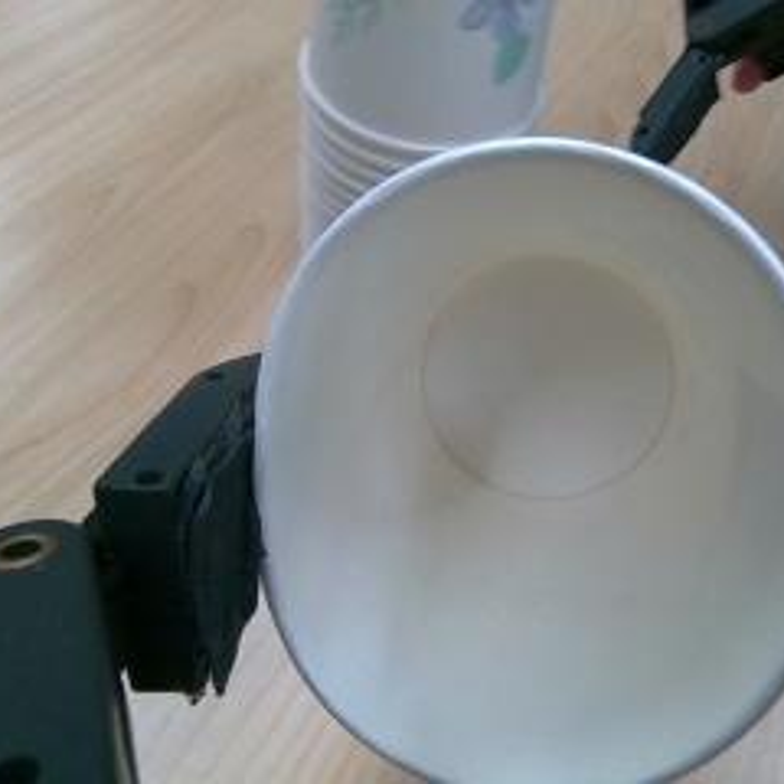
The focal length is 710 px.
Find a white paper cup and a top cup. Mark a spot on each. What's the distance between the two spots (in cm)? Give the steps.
White paper cup: at (550, 439), depth ≈ 11.5 cm
Top cup: at (423, 66), depth ≈ 17.6 cm
Gap across the image ≈ 9.1 cm
Depth gap = 17.6 - 11.5 = 6.1 cm
Total distance = √(gap across the image² + depth gap²) = √(9.1² + 6.1²) = 11.0 cm
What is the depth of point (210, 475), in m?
0.077
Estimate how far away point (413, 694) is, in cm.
8.7
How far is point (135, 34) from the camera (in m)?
0.365
